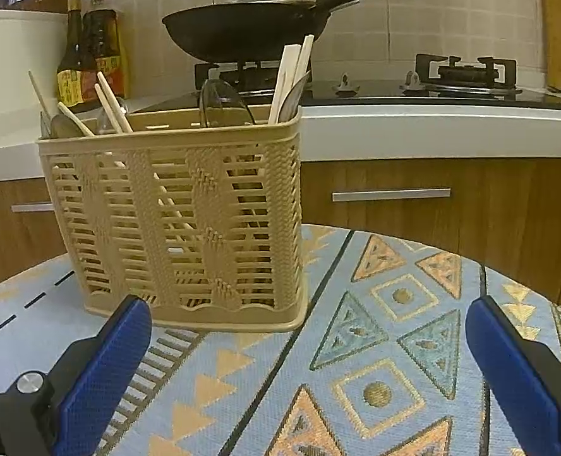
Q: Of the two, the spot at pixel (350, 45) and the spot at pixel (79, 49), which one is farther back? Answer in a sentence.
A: From the camera's viewpoint, the farther of the spot at pixel (350, 45) and the spot at pixel (79, 49) is the spot at pixel (350, 45).
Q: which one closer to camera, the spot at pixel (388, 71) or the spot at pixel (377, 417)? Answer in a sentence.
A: Comparing the spot at pixel (388, 71) and the spot at pixel (377, 417), the smaller distance from the camera belongs to the spot at pixel (377, 417).
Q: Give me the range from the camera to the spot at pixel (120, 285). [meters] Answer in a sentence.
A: From the viewpoint of this photo, the spot at pixel (120, 285) is 0.274 m away.
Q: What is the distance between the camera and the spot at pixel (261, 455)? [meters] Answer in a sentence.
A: From where the picture was taken, the spot at pixel (261, 455) is about 0.180 m away.
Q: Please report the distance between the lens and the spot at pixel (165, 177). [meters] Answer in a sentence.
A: The camera's distance to the spot at pixel (165, 177) comes out to 0.226 m.
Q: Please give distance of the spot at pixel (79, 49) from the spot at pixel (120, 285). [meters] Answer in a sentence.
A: Measured point to point, the spot at pixel (79, 49) and the spot at pixel (120, 285) are 0.731 m apart.
